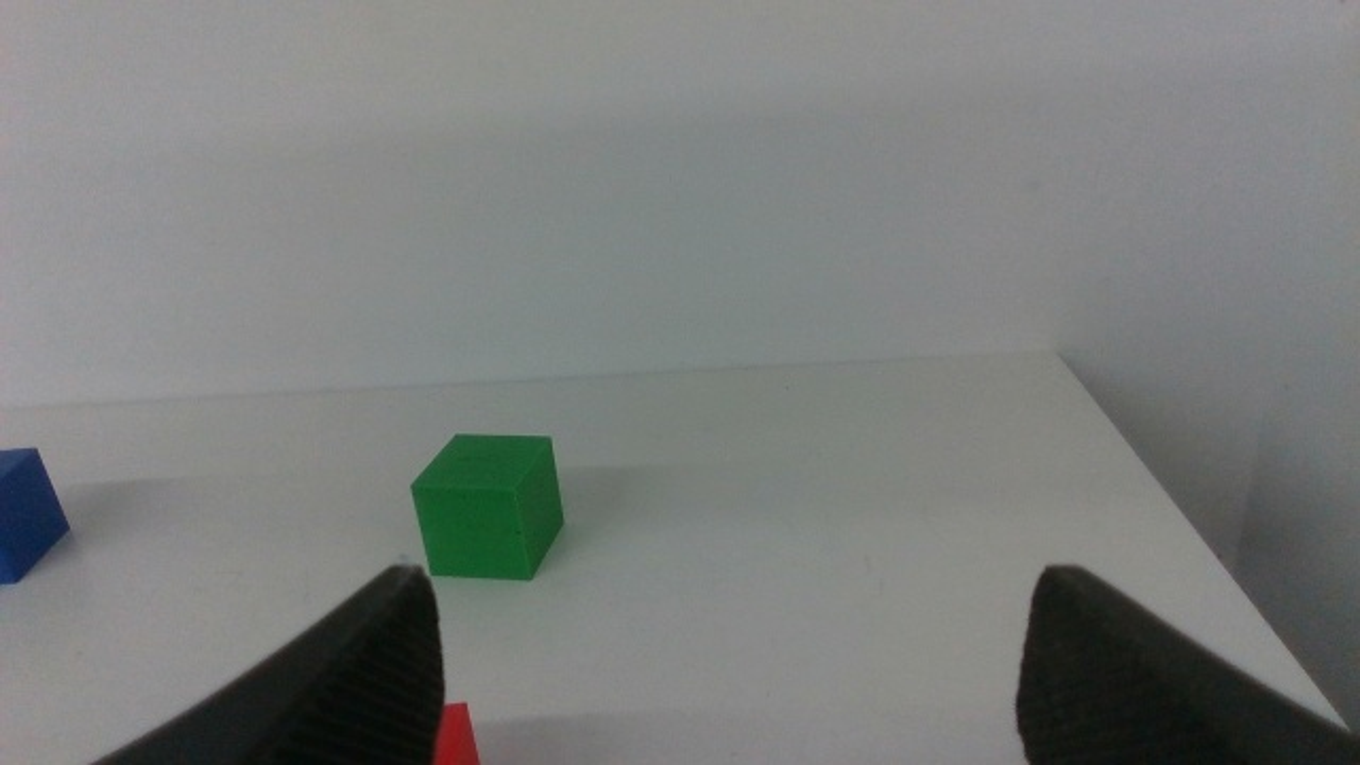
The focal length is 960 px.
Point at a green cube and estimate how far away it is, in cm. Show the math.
Pixel: (489, 506)
Edges: (415, 506), (562, 506)
Size in pixels = 562 - 415 = 147 px
Actual size ≈ 7.2 cm
Distance from the camera = focal length × actual size / size in pixels = 960 × 7.2 / 147 = 47.0 cm
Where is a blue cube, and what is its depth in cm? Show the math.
Pixel: (22, 513)
Edges: (35, 449), (35, 564)
Size in pixels = 564 - 449 = 115 px
Actual size ≈ 6.0 cm
Distance from the camera = focal length × actual size / size in pixels = 960 × 6.0 / 115 = 50.1 cm
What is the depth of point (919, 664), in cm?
38.5
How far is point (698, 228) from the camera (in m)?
0.62
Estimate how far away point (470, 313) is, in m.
0.64
